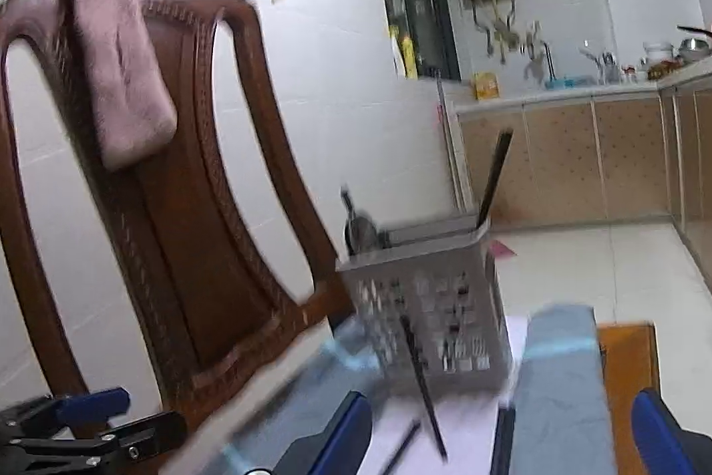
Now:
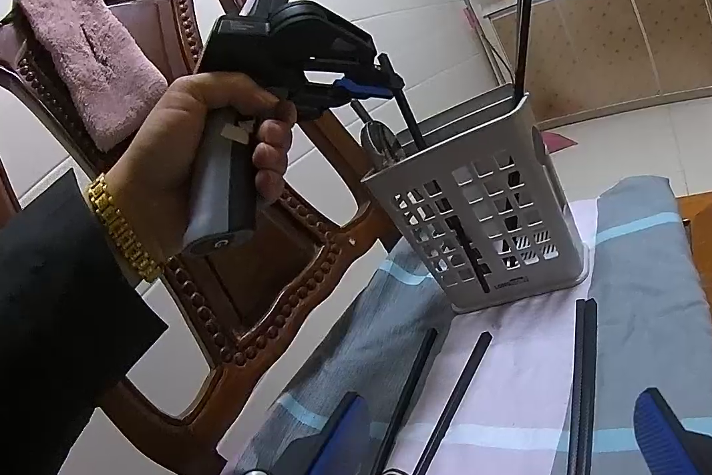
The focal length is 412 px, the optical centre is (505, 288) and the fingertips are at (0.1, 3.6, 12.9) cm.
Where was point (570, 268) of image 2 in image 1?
[497, 378]
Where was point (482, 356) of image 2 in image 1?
[412, 439]
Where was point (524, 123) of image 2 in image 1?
[481, 249]
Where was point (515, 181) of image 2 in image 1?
[464, 294]
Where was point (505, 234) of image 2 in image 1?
[447, 339]
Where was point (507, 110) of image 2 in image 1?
[470, 237]
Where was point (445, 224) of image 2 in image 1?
[398, 320]
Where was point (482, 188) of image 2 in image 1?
[435, 294]
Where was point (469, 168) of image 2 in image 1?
[427, 273]
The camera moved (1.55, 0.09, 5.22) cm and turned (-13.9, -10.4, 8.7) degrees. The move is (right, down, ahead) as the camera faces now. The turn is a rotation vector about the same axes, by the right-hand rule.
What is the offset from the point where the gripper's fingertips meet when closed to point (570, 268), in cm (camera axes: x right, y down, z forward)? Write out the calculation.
In image 1: (497, 378)
Lens distortion: small
Without the rotation = (497, 378) rotated by (13.9, 10.4, -8.7) degrees = (578, 272)
Shift in x = 578 - 570 = 8 px, too small to triangulate
Depth by eye ≈ 33.9 cm
Right of the camera = (x - centre x) · depth / focal length = (570 - 505) · 33.9 / 412 = 5.3 cm
Down from the camera = (y - centre y) · depth / focal length = (268 - 288) · 33.9 / 412 = -1.6 cm
From the fingertips = (right, down, depth) - fingertips = (5.3, -1.6, 33.9) - (0.1, 3.6, 12.9) = (5.2, -5.2, 21.0) cm
Between the fingers? no
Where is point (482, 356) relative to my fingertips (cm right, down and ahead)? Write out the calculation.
In image 1: (412, 439)
Lens distortion: too large to triangulate
Depth by eye ≈ 32.4 cm
Right of the camera = (x - centre x) · depth / focal length = (482 - 505) · 32.4 / 412 = -1.8 cm
Down from the camera = (y - centre y) · depth / focal length = (356 - 288) · 32.4 / 412 = 5.3 cm
From the fingertips = (right, down, depth) - fingertips = (-1.8, 5.3, 32.4) - (0.1, 3.6, 12.9) = (-1.9, 1.7, 19.5) cm
Between the fingers? no
